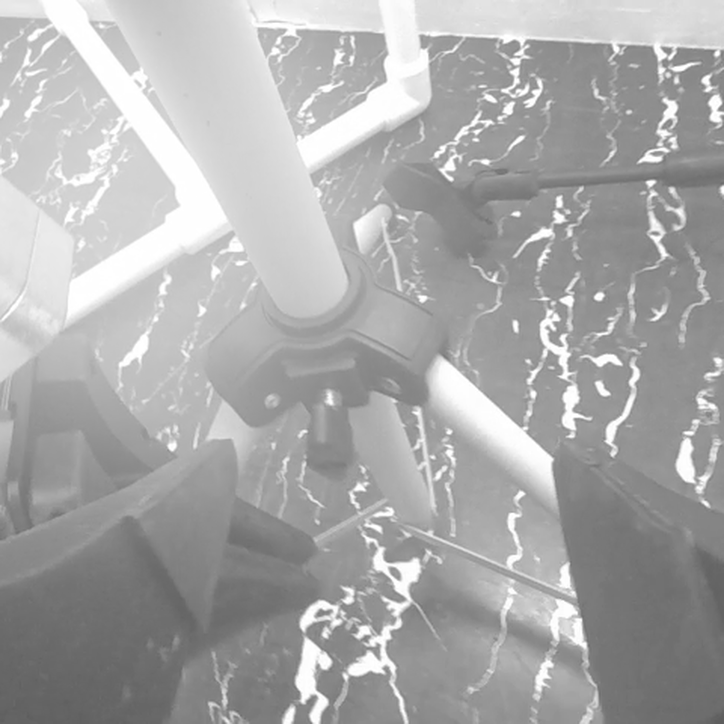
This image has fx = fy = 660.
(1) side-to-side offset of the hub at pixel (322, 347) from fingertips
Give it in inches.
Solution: 0.5in to the left, more or less.
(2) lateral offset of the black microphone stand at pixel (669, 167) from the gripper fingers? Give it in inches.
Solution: Estimate: 7.0in to the right.
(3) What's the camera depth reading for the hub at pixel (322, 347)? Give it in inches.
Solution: It's about 6.2in away.
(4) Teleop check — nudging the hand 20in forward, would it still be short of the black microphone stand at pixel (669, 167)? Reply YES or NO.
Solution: NO.
